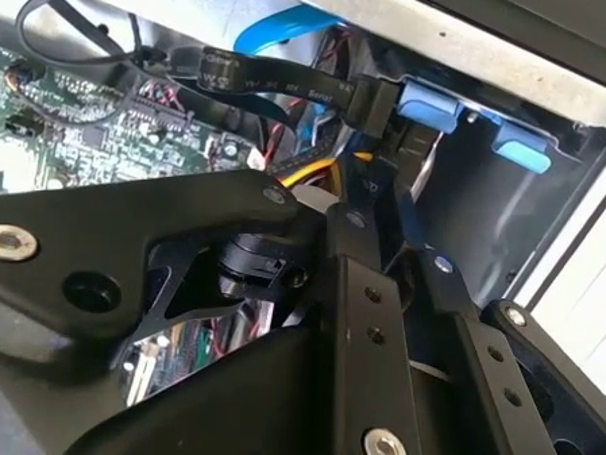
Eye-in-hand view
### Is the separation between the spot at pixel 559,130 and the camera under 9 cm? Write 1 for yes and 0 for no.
0

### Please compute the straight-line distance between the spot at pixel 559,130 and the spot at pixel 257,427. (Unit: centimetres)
12.8 cm

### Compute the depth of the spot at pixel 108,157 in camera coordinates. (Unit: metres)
Its depth is about 0.306 m.

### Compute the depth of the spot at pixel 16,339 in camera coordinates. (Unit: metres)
Around 0.067 m.

